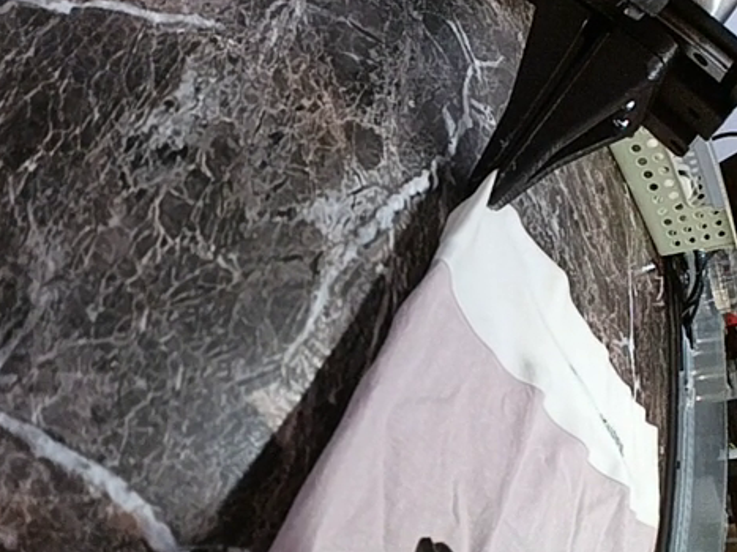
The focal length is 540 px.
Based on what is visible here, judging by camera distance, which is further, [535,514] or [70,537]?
[535,514]

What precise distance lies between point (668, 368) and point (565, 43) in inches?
14.50

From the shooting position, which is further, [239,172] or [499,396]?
[499,396]

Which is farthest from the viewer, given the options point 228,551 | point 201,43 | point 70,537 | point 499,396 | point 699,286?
point 699,286

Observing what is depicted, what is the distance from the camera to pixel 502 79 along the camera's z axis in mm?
265

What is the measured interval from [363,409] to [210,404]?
0.042 meters

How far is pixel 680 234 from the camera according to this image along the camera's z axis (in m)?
0.451

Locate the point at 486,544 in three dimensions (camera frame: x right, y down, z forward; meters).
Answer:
(0.040, 0.087, 0.159)

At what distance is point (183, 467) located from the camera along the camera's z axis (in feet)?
0.312

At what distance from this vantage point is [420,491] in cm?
14.0

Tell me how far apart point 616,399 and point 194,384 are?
0.864 ft

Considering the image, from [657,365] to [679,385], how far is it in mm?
101

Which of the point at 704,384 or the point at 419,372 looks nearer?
the point at 419,372

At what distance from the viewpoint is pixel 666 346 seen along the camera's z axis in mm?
439

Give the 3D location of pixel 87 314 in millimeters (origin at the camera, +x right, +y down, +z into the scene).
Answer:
(-50, 7, 88)

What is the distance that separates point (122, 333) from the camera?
0.092 metres

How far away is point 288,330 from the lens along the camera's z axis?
4.82 inches

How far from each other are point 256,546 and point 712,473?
70.1 centimetres

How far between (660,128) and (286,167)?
15.8 cm

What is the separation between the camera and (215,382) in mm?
105

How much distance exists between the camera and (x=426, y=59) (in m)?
0.207

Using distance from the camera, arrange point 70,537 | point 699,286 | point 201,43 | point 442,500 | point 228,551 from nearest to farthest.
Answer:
point 70,537 < point 228,551 < point 201,43 < point 442,500 < point 699,286

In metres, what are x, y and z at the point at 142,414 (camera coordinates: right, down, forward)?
(-0.041, 0.026, 0.092)
